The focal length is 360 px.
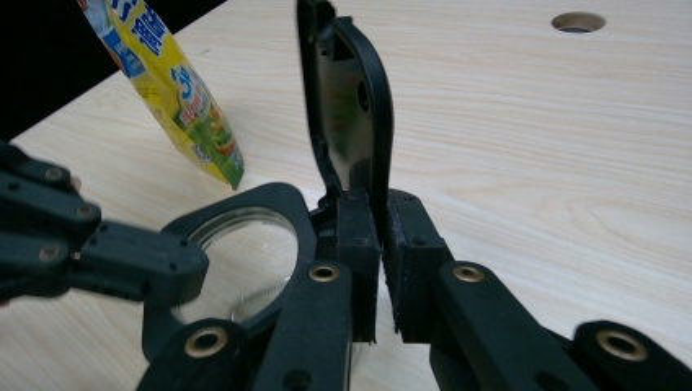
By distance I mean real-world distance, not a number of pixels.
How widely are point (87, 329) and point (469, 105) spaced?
0.336 m

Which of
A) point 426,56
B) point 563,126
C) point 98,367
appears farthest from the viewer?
point 426,56

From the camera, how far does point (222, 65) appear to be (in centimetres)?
45.3

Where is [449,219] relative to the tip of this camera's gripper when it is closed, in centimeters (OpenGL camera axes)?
(6.1, -1.0, -12.6)

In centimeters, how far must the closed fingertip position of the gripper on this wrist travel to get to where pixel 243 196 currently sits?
7.8

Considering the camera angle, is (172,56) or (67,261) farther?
(172,56)

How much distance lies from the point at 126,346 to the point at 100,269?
13.4cm

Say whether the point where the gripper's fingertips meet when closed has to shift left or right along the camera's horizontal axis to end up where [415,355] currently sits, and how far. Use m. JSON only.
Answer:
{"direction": "right", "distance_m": 0.028}

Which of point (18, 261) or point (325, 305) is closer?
point (325, 305)

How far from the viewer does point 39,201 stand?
4.74 inches

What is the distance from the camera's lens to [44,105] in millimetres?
873

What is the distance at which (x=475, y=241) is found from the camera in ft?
0.732

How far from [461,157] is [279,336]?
0.808 feet

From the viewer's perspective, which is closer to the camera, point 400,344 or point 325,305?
point 325,305

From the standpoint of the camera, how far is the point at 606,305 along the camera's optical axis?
18.5 cm

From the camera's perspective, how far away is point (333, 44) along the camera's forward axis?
0.101 metres

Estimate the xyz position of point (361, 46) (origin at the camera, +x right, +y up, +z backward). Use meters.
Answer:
(0.004, 0.036, -0.087)

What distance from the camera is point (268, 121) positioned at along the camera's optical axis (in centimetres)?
35.2

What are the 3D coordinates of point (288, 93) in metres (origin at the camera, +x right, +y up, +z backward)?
(-0.061, 0.109, -0.379)

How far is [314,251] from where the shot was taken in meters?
0.119

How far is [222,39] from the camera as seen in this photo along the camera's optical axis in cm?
50.7

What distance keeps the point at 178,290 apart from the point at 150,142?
29.5 cm

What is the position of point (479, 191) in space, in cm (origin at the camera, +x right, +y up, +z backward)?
(9.4, 0.2, -24.9)

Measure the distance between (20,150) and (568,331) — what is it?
256mm

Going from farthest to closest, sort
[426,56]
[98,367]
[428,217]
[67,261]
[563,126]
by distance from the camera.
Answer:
[426,56], [563,126], [98,367], [67,261], [428,217]

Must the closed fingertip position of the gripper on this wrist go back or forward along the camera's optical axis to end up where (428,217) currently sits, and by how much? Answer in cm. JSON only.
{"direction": "back", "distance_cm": 2.3}

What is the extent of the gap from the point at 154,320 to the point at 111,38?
172 mm
